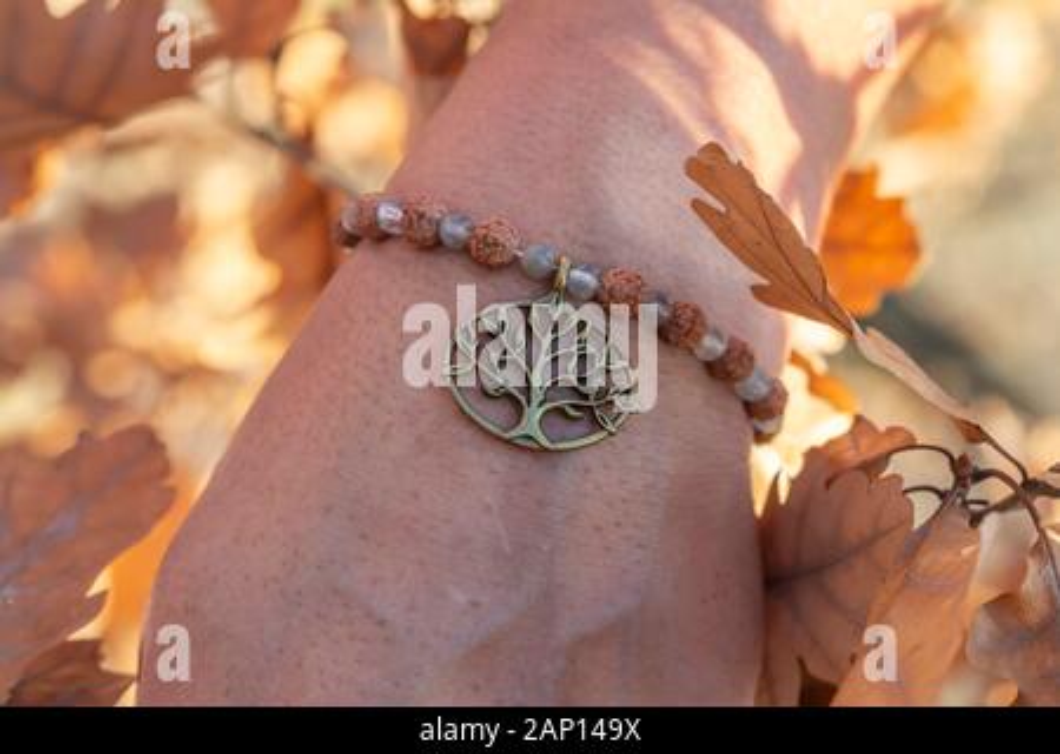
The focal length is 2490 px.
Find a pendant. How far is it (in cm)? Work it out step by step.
Pixel: (542, 373)
Endpoints: (451, 347), (634, 399)
Size in the image = √((634 − 451)² + (399 − 347)²) = 190 px
Physical size ≈ 2.5 cm
Distance = focal length × physical size / size in the image = 2490 × 2.5 / 190 = 32.8 cm
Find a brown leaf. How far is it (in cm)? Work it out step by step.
Pixel: (802, 274)
Endpoints: (686, 163), (999, 446)
Size in the image = √((999 − 686)² + (446 − 163)²) = 422 px
Physical size ≈ 5.4 cm
Distance = focal length × physical size / size in the image = 2490 × 5.4 / 422 = 31.9 cm
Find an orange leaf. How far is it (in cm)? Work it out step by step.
Pixel: (827, 557)
Endpoints: (783, 703), (870, 422)
Size in the image = √((870 − 783)² + (703 − 422)²) = 294 px
Physical size ≈ 4.0 cm
Distance = focal length × physical size / size in the image = 2490 × 4.0 / 294 = 33.9 cm
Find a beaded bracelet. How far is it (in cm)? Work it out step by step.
Pixel: (564, 288)
Endpoints: (342, 213), (780, 425)
Size in the image = √((780 − 342)² + (425 − 213)²) = 487 px
Physical size ≈ 6.6 cm
Distance = focal length × physical size / size in the image = 2490 × 6.6 / 487 = 33.7 cm
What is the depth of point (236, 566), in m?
0.328
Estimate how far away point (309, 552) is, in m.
0.324
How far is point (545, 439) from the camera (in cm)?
32.8
